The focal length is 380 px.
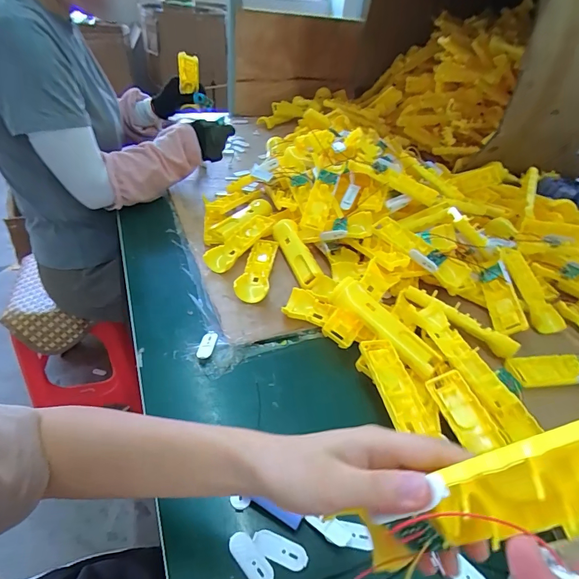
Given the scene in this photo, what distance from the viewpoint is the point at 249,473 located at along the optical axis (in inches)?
9.46

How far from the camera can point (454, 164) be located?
97.9 centimetres

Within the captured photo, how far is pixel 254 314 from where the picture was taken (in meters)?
0.561

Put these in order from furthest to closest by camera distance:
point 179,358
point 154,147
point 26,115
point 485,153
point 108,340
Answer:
point 108,340 → point 485,153 → point 154,147 → point 26,115 → point 179,358

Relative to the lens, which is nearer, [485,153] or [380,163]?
[380,163]

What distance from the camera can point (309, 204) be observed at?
26.05 inches

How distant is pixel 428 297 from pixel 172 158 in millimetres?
589

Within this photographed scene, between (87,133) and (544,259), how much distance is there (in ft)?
2.706

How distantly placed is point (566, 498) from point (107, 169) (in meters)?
0.768

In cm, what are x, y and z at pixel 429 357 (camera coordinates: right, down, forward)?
(17.9, 8.7, 48.3)

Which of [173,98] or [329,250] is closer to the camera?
[329,250]

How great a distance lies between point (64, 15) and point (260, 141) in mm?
550

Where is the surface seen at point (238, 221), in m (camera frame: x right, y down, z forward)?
(-0.095, -0.126, 0.708)

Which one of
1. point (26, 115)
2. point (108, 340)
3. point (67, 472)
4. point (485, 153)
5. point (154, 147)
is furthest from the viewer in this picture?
point (108, 340)

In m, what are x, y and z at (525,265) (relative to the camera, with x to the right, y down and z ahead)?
(0.393, -0.040, 0.631)

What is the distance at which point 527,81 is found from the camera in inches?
29.44

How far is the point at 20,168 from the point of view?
2.247 feet

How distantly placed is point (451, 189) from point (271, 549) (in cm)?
65.6

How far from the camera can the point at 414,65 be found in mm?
1182

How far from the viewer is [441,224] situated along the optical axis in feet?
2.080

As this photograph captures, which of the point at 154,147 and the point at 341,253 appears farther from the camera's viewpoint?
the point at 154,147

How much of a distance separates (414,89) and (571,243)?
2.313ft

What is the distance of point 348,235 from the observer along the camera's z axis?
2.103ft
